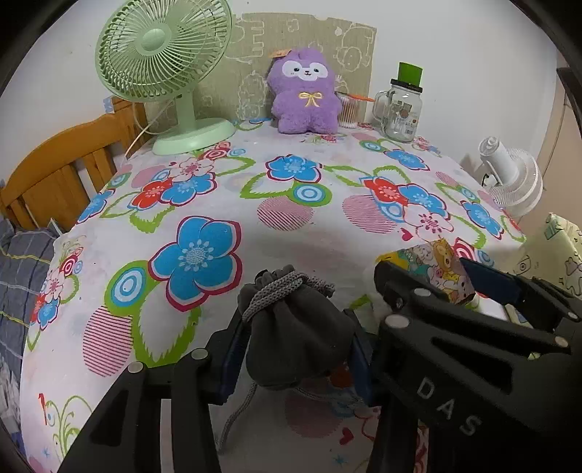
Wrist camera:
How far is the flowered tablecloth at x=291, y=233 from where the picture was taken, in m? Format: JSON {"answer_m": 0.196}
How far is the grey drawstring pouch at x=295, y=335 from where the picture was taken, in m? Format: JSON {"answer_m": 0.089}
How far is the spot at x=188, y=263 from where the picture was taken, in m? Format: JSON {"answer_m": 0.169}
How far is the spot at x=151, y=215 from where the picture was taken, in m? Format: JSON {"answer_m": 0.210}
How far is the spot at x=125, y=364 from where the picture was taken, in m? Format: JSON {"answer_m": 0.108}
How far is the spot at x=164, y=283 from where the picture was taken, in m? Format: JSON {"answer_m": 0.155}
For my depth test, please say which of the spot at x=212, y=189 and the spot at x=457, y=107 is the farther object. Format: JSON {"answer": "spot at x=457, y=107"}
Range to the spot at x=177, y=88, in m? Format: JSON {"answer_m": 0.234}
